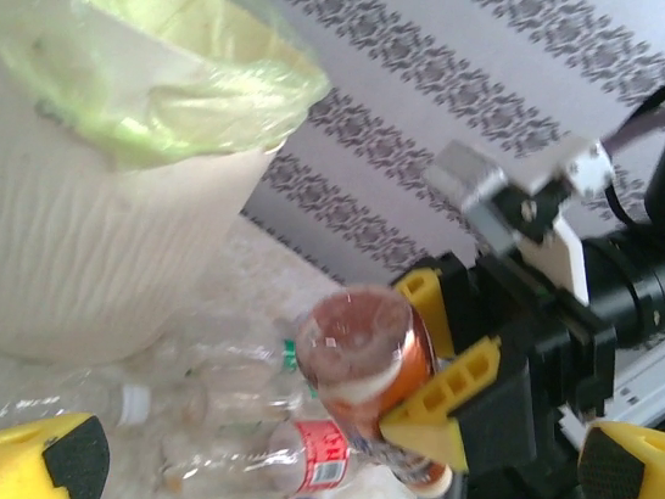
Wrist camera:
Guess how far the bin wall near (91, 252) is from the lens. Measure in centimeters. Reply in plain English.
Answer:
It's 34.7 cm away.
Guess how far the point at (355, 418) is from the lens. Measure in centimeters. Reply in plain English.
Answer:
It's 20.7 cm away.
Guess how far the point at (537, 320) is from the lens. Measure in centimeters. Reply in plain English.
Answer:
It's 19.8 cm away.
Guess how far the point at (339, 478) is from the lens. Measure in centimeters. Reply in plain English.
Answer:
It's 41.8 cm away.
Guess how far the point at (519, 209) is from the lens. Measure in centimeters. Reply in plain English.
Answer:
It's 18.6 cm away.
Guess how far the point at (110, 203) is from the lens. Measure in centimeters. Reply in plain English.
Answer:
It's 32.2 cm away.
